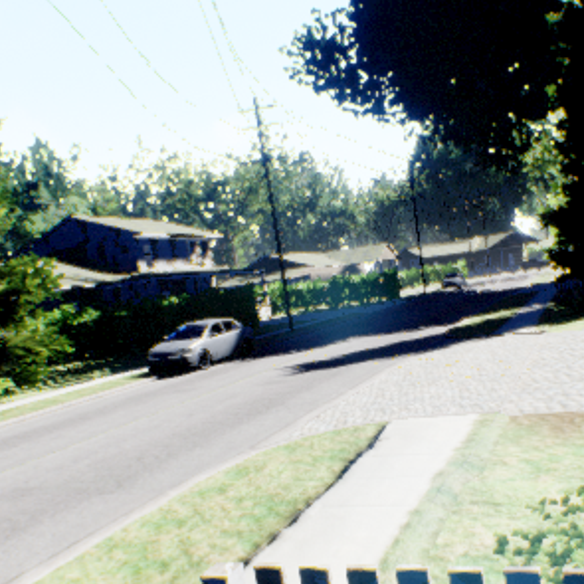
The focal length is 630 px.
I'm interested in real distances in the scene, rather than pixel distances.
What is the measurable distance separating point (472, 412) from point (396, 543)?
469 centimetres

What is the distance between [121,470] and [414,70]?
43.7 m

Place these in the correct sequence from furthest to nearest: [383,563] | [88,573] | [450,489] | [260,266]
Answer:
[260,266] > [450,489] > [88,573] > [383,563]

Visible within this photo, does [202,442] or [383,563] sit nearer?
[383,563]

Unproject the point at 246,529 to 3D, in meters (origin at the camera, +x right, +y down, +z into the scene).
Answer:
(-0.43, 2.34, 6.05)

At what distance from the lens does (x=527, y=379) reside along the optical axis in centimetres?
1167

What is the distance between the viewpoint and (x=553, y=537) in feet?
15.9

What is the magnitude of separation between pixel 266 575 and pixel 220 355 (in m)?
21.3

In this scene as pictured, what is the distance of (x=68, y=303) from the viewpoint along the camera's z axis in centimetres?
4473

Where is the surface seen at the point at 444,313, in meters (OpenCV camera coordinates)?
(8.00, 1.22, 32.20)

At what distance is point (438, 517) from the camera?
221 inches

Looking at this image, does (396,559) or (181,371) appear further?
(181,371)

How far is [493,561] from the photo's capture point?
182 inches

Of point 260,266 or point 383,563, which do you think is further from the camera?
point 260,266

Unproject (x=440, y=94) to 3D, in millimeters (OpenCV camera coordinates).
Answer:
(10734, -13691, 45881)

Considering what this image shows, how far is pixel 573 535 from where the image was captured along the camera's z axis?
4.67m

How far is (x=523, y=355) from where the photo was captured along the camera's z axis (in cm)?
1458

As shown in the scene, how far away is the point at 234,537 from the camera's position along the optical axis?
19.4ft

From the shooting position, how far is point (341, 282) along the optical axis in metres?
63.0

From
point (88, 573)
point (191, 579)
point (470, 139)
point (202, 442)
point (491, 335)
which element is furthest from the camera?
point (470, 139)

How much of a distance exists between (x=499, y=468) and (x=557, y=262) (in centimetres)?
1998

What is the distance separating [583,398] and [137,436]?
806 cm

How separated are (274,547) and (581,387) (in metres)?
7.01
